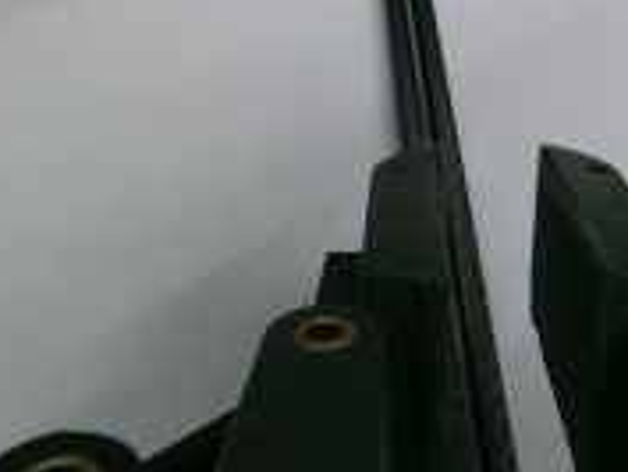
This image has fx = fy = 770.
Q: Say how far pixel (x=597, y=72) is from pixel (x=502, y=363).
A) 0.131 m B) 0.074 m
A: B)
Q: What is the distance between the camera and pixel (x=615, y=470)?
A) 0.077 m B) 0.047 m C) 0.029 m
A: A)
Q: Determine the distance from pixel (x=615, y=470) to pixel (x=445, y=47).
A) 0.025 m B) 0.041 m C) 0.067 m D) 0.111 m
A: D)
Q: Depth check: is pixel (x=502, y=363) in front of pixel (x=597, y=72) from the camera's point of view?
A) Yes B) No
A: A)
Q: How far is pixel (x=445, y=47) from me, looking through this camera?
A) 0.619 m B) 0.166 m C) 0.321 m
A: B)
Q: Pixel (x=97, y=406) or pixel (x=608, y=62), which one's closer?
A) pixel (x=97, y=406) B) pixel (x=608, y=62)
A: A)
